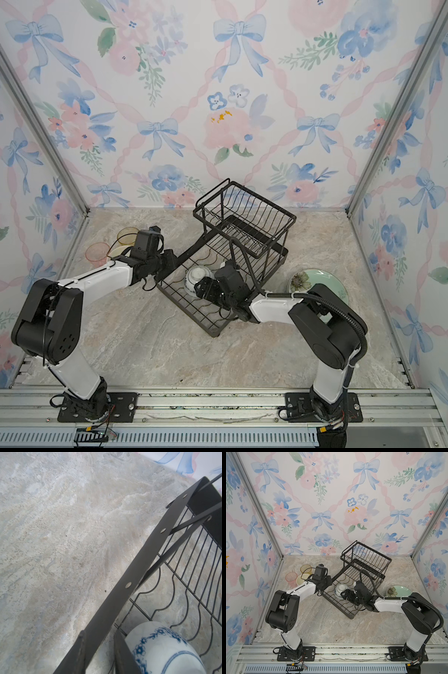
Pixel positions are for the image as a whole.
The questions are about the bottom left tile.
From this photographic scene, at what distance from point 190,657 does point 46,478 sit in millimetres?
282

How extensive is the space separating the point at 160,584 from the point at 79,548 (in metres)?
0.156

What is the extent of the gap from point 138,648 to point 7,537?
19.6 centimetres

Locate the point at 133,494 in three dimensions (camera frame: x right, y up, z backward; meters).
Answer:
(0.044, 0.129, -0.256)

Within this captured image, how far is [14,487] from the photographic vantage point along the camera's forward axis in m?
0.160

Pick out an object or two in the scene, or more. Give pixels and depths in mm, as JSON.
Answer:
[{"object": "blue-and-white patterned bowl", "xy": [166, 649], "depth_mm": 132}]

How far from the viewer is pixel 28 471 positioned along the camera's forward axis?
0.173m

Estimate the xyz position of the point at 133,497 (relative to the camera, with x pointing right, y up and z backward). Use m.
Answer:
(0.043, 0.121, -0.254)

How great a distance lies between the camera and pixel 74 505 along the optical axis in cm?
19.3

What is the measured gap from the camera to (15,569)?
0.459 ft

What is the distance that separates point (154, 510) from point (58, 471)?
0.193m

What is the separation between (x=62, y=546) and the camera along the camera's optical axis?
0.171 meters

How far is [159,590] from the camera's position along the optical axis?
22.8 cm

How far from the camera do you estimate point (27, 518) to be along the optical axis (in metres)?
0.159

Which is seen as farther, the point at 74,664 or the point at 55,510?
the point at 55,510

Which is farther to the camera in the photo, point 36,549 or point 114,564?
point 114,564

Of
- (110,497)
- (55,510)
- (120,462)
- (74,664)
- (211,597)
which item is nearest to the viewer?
(74,664)

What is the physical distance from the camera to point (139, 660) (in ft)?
0.413
